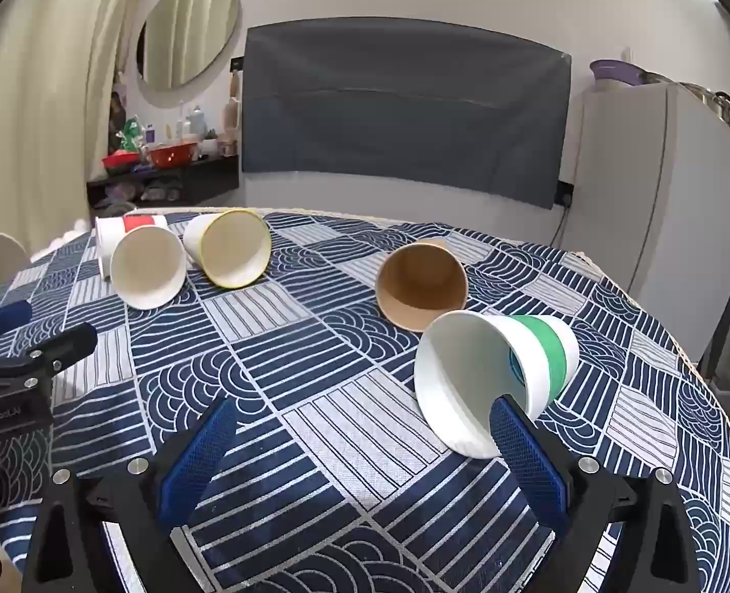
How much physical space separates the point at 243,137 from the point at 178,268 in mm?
1013

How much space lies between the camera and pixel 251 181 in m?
1.11

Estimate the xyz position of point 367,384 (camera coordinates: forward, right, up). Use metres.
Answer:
(0.189, 0.002, -0.054)

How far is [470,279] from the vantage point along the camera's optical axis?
34.3cm

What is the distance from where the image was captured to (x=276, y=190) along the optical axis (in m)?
1.11

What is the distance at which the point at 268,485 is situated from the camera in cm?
12.2

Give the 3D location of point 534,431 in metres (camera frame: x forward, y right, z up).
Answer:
(0.080, 0.053, -0.041)

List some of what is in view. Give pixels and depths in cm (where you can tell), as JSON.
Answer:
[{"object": "plain white cup", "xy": [147, 267], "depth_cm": 23.9}, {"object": "green-banded cup", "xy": [492, 375], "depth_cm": 17.8}, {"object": "red-band cup", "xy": [127, 229]}]

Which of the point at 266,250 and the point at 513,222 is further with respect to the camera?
the point at 513,222

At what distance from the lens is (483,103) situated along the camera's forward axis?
0.84m

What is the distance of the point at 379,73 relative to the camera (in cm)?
85.3

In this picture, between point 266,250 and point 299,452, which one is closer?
point 299,452

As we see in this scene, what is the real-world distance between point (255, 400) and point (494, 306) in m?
0.23

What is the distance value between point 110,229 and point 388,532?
36.7cm

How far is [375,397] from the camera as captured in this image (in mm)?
179

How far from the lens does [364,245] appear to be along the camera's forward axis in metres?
0.40

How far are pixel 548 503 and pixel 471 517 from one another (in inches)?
2.80

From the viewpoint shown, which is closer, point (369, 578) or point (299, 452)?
point (369, 578)
